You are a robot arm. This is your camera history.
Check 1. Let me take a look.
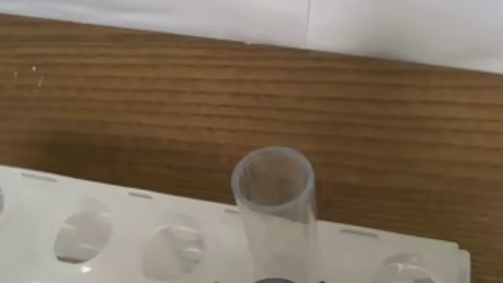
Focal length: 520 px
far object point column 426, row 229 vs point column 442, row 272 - Point column 426, row 229
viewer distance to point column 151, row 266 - 5.4 inches
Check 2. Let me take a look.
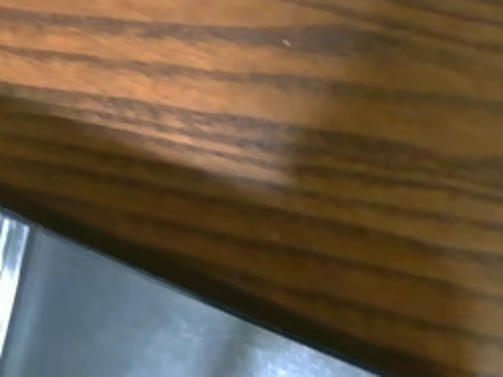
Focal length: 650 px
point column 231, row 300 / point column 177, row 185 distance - 1.4 inches
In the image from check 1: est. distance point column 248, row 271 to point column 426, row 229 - 5.2 inches
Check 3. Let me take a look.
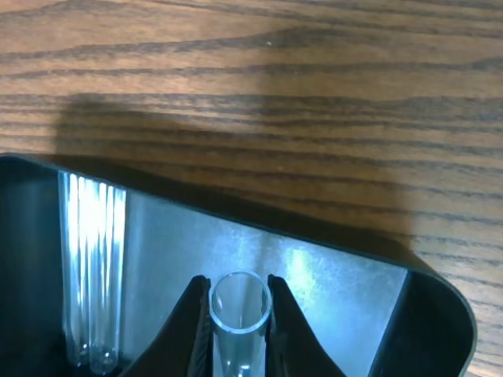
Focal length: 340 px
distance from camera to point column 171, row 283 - 6.6 inches
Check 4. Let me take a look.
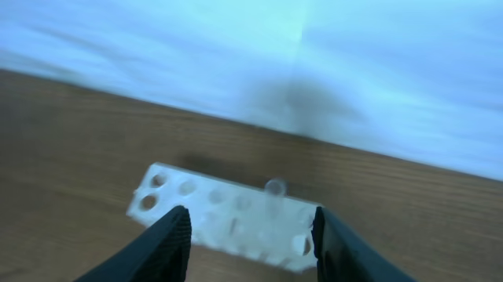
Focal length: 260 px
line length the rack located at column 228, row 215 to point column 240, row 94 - 6.9 inches
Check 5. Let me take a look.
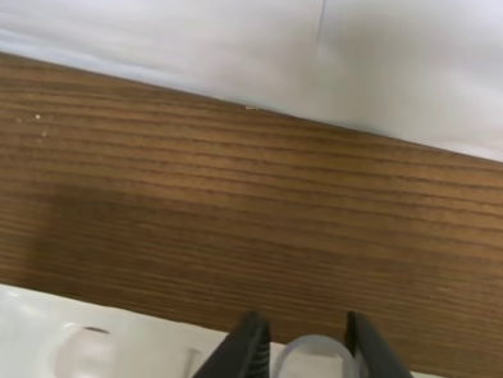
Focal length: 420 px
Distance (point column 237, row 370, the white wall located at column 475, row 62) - 7.1 inches
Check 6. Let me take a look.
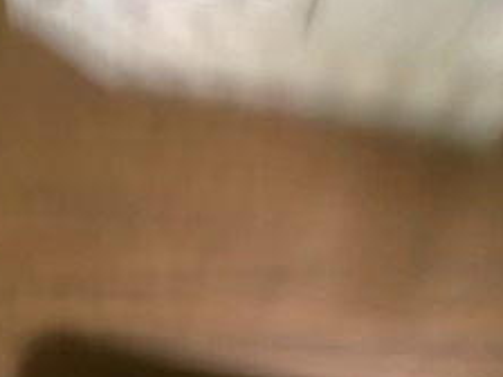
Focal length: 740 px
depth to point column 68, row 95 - 14.2 inches
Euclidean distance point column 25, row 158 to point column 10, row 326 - 3.2 inches
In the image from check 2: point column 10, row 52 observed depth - 7.3 inches
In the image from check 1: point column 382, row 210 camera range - 9.4 inches
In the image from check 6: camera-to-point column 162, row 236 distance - 13.5 inches
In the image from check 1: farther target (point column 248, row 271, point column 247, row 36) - Point column 247, row 36
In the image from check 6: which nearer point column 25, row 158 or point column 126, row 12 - Point column 126, row 12
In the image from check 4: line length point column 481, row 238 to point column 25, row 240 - 22.3 inches
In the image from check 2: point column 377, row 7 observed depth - 6.7 inches
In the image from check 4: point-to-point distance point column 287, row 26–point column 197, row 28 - 3.8 inches
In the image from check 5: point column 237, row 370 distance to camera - 2.9 inches
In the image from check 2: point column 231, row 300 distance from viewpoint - 7.0 inches
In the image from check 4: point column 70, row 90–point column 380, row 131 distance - 19.4 inches
